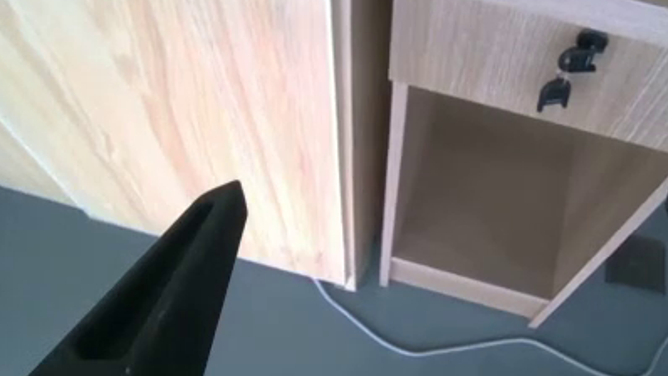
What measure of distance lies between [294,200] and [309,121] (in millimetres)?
176

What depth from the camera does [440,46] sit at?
41.4 centimetres

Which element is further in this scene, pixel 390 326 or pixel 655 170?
pixel 390 326

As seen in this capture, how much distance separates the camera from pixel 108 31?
499mm

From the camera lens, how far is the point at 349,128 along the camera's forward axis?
1.663 ft

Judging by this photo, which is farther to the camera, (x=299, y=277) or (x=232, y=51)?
(x=299, y=277)

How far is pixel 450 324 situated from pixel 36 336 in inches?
27.22

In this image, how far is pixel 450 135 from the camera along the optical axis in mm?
963

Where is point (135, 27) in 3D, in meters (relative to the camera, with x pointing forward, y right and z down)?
(0.485, -0.162, -0.132)

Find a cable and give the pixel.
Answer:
(511, 341)

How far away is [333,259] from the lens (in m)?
0.812

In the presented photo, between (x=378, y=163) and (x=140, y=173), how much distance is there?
0.321 m

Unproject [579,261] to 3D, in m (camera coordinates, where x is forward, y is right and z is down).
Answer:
(0.697, 0.328, 0.097)

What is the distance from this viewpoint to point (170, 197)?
2.655 ft

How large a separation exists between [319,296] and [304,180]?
40.1 centimetres

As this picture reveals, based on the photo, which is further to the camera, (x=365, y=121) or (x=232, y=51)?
(x=365, y=121)

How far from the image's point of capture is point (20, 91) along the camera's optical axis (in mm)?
653

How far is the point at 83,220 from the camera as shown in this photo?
1.067 metres
